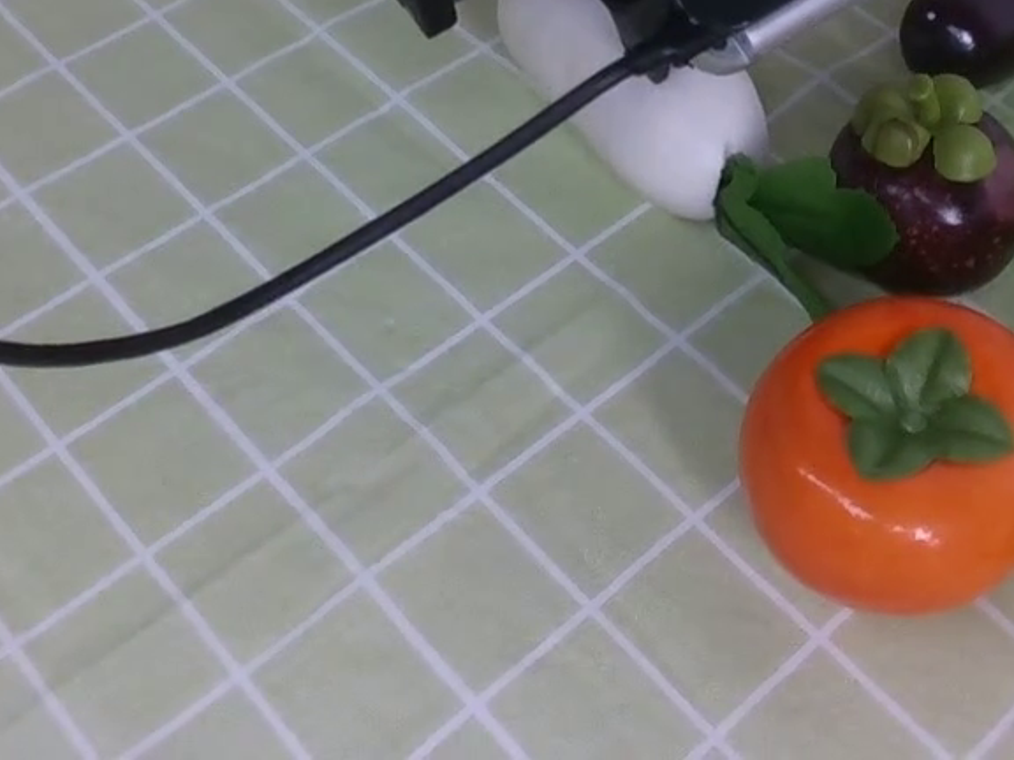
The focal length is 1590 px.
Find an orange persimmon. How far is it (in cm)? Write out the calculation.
Pixel: (907, 428)
Edge pixels: (903, 298), (903, 613)
Size in the image = 613 − 298 = 315 px
Real size ≈ 8.1 cm
Depth = focal length × real size ÷ size in the image = 1590 × 8.1 ÷ 315 = 40.9 cm
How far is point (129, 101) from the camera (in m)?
0.559
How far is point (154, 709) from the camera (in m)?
0.410
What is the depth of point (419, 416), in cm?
47.2
